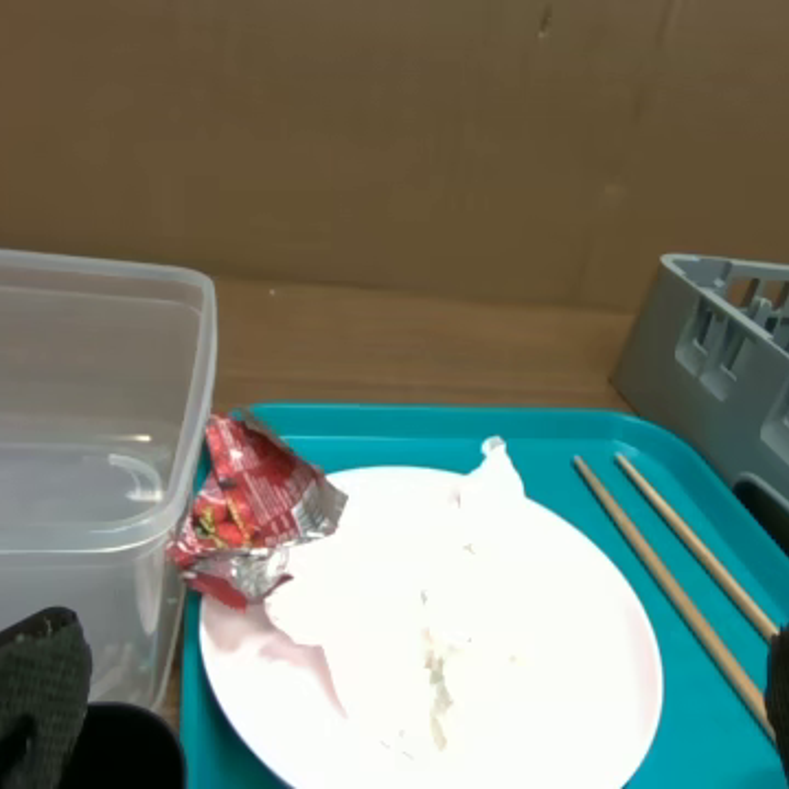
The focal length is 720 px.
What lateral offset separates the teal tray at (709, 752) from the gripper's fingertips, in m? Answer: 0.110 m right
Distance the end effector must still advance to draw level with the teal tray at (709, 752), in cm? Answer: 11.8 cm
